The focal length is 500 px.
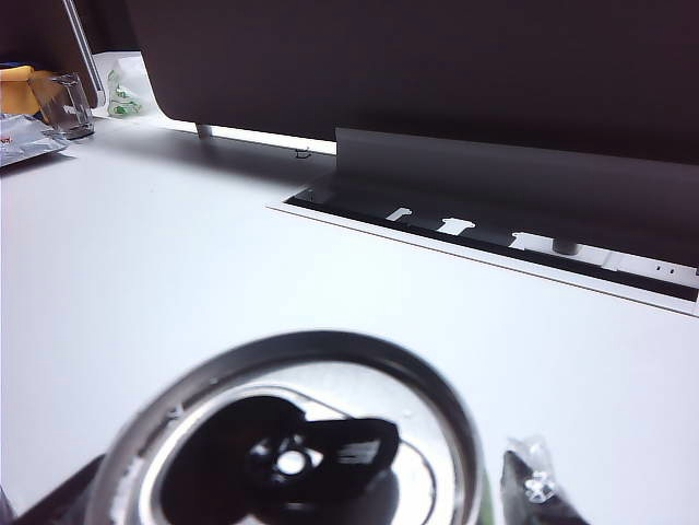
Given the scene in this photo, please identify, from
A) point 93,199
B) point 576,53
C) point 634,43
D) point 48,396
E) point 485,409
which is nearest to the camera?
point 485,409

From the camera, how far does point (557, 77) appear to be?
403mm

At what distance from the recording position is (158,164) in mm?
683

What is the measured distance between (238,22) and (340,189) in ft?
0.836

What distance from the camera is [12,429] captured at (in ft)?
0.912

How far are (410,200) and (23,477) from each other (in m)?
0.365

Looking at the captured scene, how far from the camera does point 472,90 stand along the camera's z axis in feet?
1.490

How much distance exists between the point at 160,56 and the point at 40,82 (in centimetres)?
25.7

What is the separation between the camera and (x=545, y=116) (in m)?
0.424

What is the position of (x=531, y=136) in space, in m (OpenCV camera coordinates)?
(0.154, -0.110, 0.439)

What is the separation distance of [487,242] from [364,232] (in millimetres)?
107

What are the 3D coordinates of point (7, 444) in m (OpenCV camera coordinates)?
(-0.189, 0.099, 0.268)

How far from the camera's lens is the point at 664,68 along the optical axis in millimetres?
356

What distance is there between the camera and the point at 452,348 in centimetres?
29.8

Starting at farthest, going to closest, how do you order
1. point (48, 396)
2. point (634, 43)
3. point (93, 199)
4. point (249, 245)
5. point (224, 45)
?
point (224, 45)
point (93, 199)
point (249, 245)
point (634, 43)
point (48, 396)

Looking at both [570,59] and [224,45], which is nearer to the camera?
[570,59]

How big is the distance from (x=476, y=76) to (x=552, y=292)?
0.217 metres

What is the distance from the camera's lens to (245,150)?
2.302ft

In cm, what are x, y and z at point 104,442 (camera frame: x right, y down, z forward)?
(-13.2, 9.5, 26.3)

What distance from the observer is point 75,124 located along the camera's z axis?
851 millimetres

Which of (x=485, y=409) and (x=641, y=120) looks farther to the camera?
(x=641, y=120)

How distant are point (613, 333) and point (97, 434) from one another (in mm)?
296

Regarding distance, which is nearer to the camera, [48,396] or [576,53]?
[48,396]
